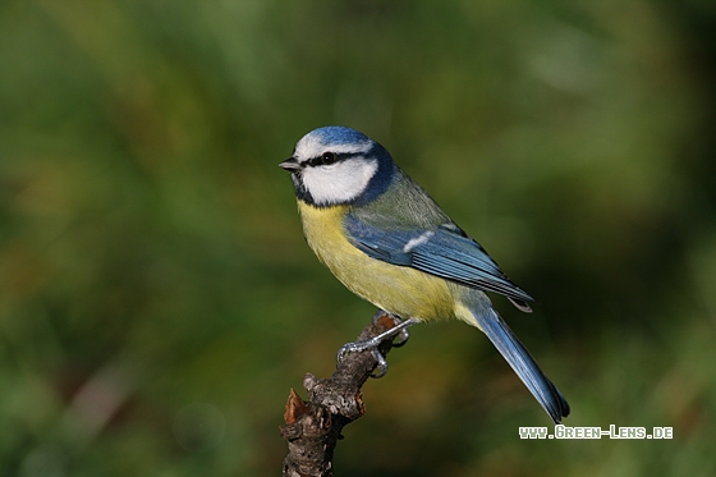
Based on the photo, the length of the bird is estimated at 0.11 m.
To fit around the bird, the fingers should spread 0.05 m.
